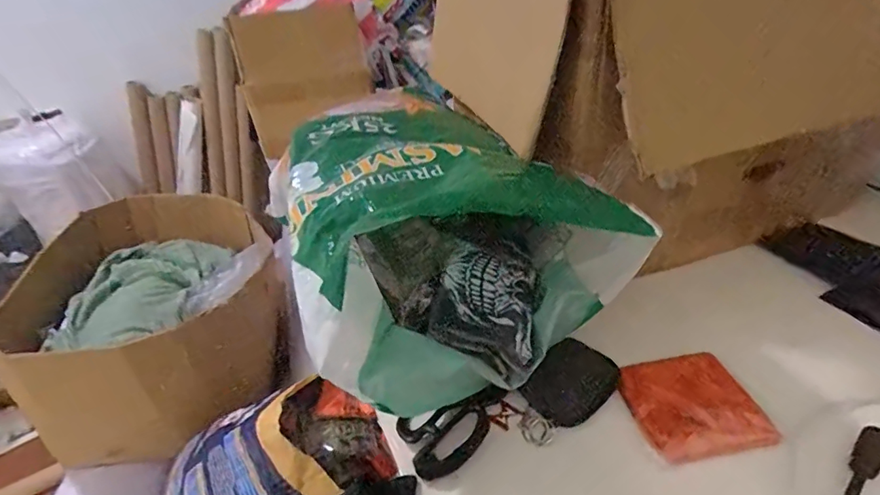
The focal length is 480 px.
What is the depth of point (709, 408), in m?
0.511
